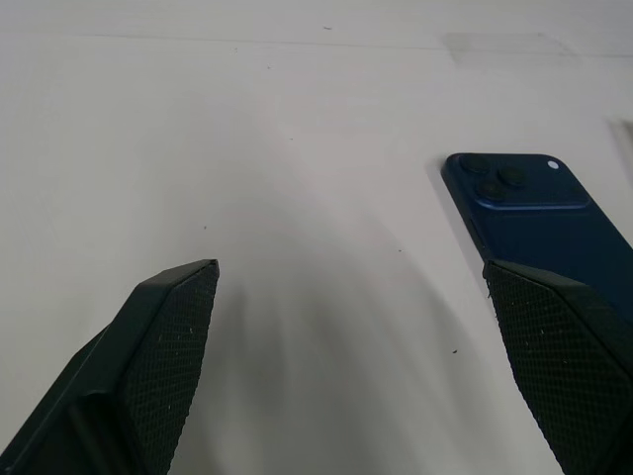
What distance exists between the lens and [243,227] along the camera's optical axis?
6.49 inches

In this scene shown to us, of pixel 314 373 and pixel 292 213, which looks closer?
pixel 314 373

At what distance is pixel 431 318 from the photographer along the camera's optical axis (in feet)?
0.50

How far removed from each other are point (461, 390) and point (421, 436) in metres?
0.02

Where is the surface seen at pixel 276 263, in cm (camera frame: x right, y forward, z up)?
(-1.6, 15.7, -1.0)

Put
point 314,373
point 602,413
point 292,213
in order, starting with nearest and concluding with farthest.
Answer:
point 602,413
point 314,373
point 292,213

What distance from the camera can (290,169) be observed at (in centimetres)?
19.0

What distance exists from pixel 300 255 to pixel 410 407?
0.229ft

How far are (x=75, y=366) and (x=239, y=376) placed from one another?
7.3cm

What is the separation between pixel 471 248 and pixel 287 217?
0.09 meters

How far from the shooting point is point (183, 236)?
0.16 m

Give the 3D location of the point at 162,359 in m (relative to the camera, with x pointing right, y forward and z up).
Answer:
(-0.027, 0.067, -0.021)

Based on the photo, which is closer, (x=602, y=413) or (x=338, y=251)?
(x=602, y=413)

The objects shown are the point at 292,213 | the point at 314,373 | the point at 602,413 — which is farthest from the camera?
the point at 292,213

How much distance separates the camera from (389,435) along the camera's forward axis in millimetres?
123

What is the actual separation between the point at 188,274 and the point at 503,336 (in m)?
0.07

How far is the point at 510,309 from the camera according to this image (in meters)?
0.09

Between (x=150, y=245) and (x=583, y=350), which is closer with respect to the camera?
(x=583, y=350)

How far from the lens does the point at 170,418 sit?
70 millimetres

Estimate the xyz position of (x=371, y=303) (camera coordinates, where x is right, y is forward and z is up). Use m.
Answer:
(0.021, 0.152, -0.025)

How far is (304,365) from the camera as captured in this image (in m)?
0.13

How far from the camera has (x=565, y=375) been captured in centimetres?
6.9
